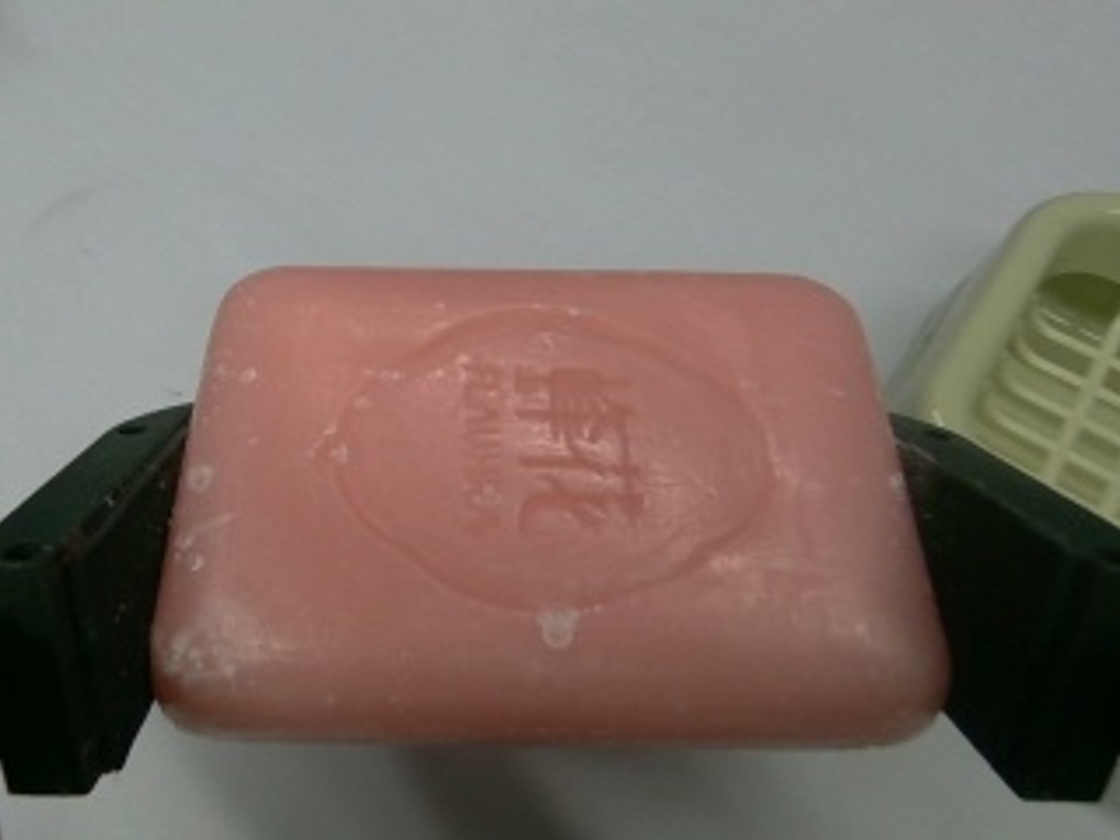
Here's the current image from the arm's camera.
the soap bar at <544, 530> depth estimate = 0.07 m
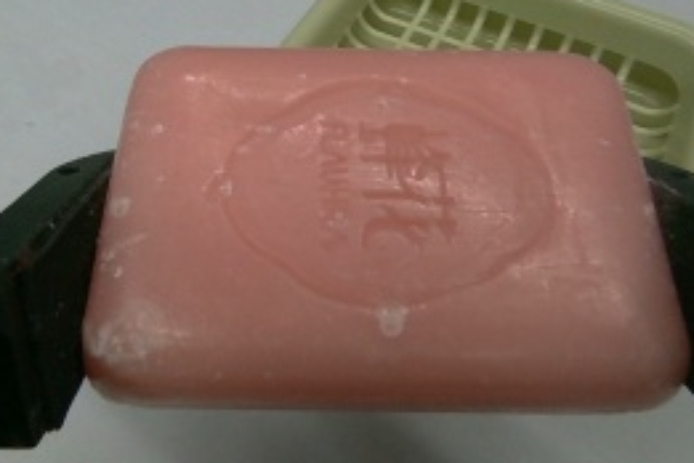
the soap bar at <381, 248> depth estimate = 0.07 m
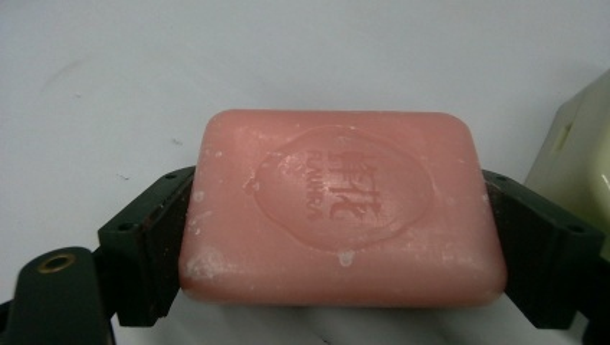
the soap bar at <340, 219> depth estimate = 0.07 m
